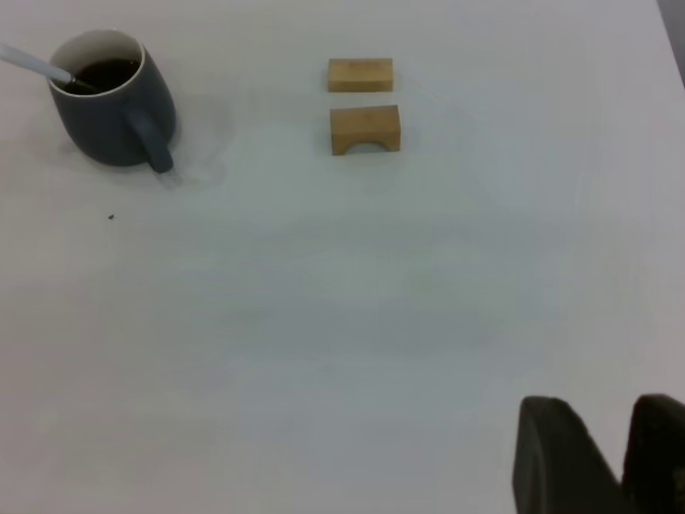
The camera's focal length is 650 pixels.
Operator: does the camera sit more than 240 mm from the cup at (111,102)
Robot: Yes.
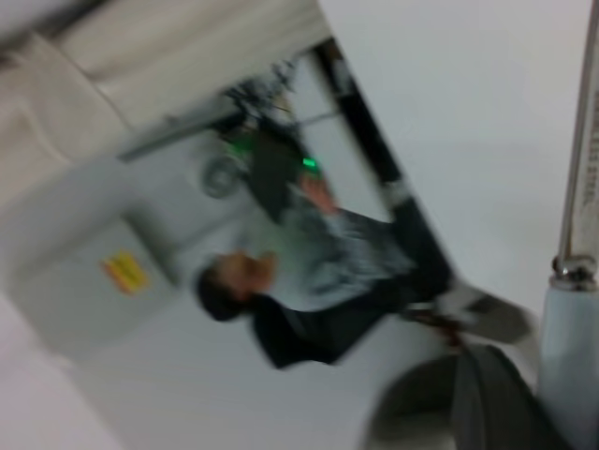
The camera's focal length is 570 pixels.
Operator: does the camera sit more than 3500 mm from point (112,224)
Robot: No.
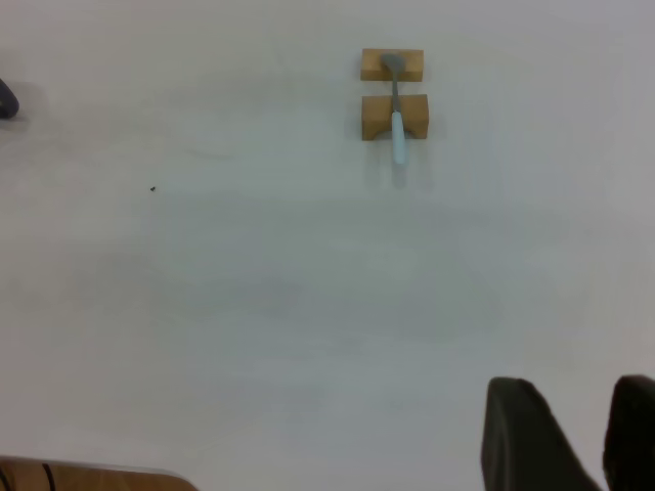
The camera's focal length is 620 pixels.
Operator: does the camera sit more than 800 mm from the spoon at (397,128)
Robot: No.
